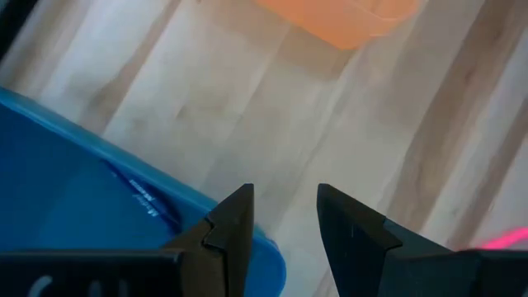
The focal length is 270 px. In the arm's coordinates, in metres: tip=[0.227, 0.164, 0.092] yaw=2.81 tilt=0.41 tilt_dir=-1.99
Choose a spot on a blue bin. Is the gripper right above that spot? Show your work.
Blue bin: at (70, 209)
Where the gripper would land: (273, 182)
Offset right in the picture ≈ -0.161 m
Offset up in the picture ≈ -0.022 m
Picture right, in the arm's axes = (cos(yaw), sin(yaw)) = (cos(2.81), sin(2.81)) = (-0.946, 0.326)
Picture up, in the arm's axes = (-sin(yaw), cos(yaw)) = (-0.326, -0.946)
Move = offset right * picture right + offset up * picture up = -0.161 * (-0.946, 0.326) + (-0.022) * (-0.326, -0.946) = (0.159, -0.032) m
Goal = tip + move = (0.227, 0.164) + (0.159, -0.032) = (0.386, 0.132) m
Length of the move = sqrt(0.159^2 + (-0.032)^2) = 0.162 m
Lined up (within 0.02 m)? 0.162 >= 0.02, so no
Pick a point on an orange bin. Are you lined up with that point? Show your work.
Orange bin: at (345, 21)
Where the gripper would land: (273, 182)
Offset right in the picture ≈ 0.045 m
Offset up in the picture ≈ 0.111 m
Picture right, in the arm's axes = (cos(yaw), sin(yaw)) = (cos(2.81), sin(2.81)) = (-0.946, 0.326)
Picture up, in the arm's axes = (-sin(yaw), cos(yaw)) = (-0.326, -0.946)
Move = offset right * picture right + offset up * picture up = 0.045 * (-0.946, 0.326) + 0.111 * (-0.326, -0.946) = (-0.079, -0.090) m
Goal = tip + move = (0.227, 0.164) + (-0.079, -0.090) = (0.148, 0.074) m
Length of the move = sqrt((-0.079)^2 + (-0.090)^2) = 0.120 m
Lined up (within 0.02 m)? 0.120 >= 0.02, so no
